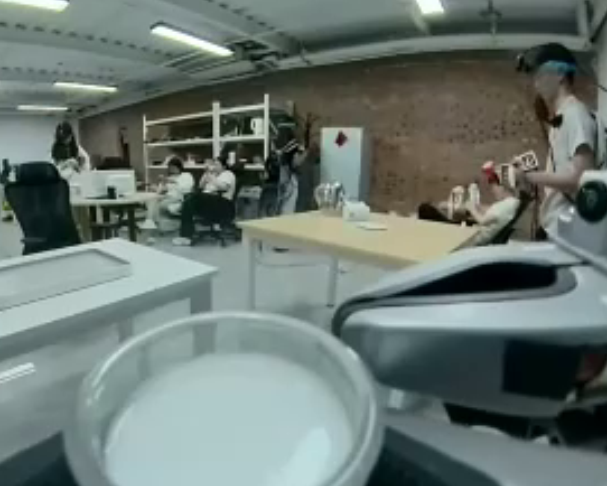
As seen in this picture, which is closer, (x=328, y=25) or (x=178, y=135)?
(x=328, y=25)

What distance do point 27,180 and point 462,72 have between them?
10.538 ft

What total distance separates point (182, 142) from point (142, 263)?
3426 mm

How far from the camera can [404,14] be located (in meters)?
2.46

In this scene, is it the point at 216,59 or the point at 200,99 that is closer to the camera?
the point at 216,59

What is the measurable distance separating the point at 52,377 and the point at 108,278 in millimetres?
954

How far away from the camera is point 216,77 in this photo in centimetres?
372.4

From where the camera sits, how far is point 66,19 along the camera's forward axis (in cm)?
207.6

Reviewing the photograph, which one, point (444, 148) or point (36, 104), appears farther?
point (36, 104)

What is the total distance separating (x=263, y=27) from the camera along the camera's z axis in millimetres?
2741

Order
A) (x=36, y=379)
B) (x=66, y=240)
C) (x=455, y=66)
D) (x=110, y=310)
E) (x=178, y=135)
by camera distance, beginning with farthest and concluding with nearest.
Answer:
(x=178, y=135) > (x=455, y=66) > (x=66, y=240) > (x=36, y=379) > (x=110, y=310)

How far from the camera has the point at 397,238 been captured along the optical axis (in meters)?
1.10

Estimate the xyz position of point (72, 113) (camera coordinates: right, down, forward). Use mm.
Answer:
(-3257, -1935, 3976)

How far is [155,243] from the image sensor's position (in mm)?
2832

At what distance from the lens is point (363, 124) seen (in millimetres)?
3131

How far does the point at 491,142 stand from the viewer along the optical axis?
2649mm

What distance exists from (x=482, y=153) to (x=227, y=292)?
7.620 feet

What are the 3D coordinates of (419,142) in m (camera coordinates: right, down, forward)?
(1.038, -0.877, 2.926)

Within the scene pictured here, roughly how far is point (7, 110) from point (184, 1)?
3419 mm

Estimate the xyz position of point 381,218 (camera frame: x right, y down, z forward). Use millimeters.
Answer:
(328, -102, 1425)

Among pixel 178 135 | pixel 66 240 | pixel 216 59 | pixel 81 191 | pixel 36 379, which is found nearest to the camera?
pixel 36 379

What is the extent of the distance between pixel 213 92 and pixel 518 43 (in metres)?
3.21

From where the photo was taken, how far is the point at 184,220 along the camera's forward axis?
2824mm
